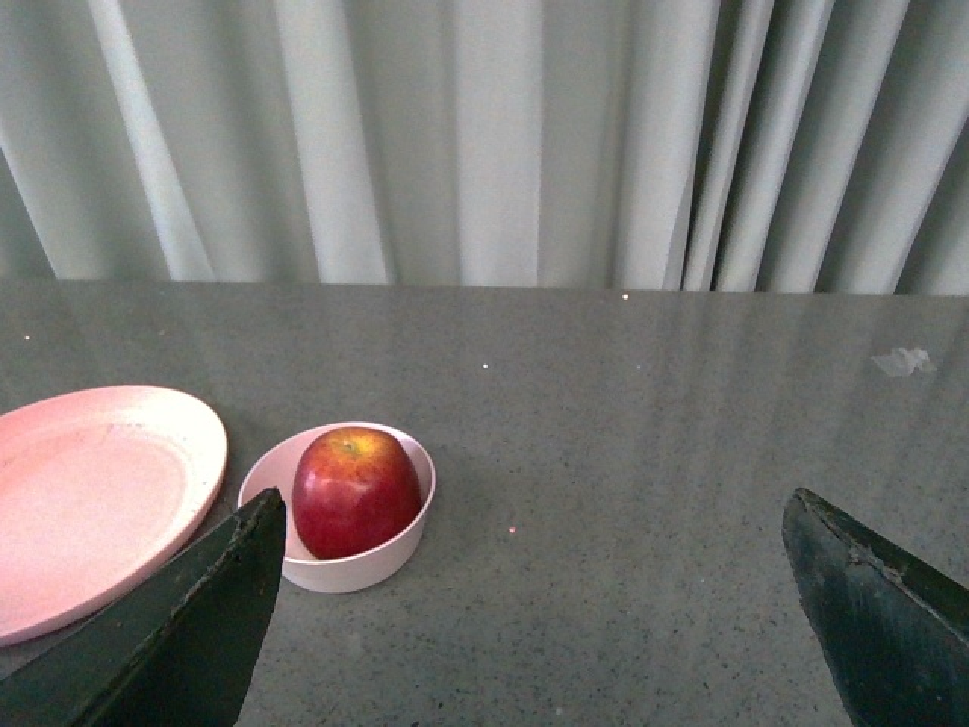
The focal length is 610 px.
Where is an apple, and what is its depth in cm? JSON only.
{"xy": [355, 483], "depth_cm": 34.8}
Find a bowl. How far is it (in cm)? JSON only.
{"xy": [365, 568], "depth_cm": 35.0}
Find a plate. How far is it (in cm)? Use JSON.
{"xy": [112, 470], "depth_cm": 45.3}
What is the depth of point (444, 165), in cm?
67.3
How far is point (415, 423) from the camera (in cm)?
50.5
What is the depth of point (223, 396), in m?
0.541
